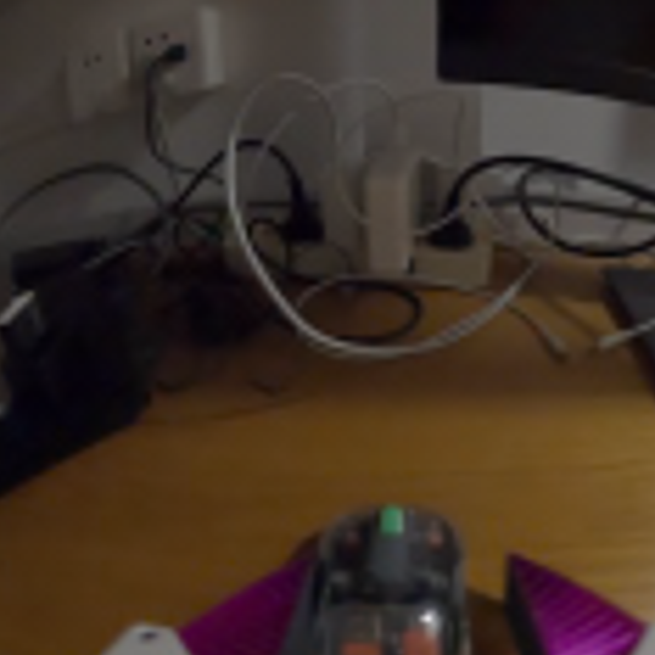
nearer of the point at [13, 540] and the point at [635, 389]: the point at [13, 540]
depth at the point at [613, 137]: 41 centimeters
dist the point at [13, 540] to the point at [193, 131]: 41 centimeters
the point at [635, 383] z-depth: 28 centimeters
measured depth of the point at [193, 131]: 47 centimeters
